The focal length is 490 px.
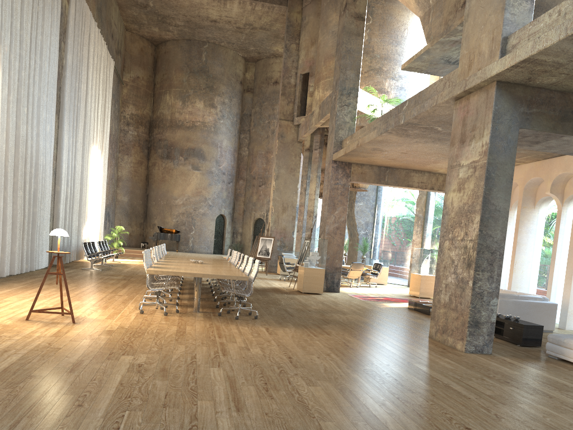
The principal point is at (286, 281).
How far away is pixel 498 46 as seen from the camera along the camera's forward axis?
684 cm

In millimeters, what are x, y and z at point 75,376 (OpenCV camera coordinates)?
(-1911, 859, 4449)

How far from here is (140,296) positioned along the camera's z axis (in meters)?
10.1

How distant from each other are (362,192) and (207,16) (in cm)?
1121

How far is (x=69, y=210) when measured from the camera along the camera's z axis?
1593 cm

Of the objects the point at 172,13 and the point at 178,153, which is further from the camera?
the point at 178,153

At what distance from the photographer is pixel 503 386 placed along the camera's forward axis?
544 cm

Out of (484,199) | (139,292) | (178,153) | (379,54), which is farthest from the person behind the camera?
(178,153)

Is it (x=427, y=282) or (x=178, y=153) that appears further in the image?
(x=178, y=153)

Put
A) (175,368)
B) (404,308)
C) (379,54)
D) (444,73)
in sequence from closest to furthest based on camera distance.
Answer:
1. (175,368)
2. (404,308)
3. (444,73)
4. (379,54)

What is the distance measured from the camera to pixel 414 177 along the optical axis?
1483cm

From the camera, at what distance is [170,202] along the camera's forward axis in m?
26.7

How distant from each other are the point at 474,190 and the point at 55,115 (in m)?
12.4

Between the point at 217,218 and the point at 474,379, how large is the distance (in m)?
23.5

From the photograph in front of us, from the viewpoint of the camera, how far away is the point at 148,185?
91.2ft

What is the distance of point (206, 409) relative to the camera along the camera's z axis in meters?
3.90

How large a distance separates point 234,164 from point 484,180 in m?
22.7

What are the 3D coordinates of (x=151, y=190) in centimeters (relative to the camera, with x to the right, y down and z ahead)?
(-755, -507, 2747)

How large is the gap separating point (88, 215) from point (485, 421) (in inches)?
697

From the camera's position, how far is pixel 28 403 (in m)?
3.70

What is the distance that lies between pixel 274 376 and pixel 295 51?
19010mm

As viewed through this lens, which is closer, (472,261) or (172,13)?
(472,261)

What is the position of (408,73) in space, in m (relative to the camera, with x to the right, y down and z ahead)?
(4.34, -7.40, 17.47)
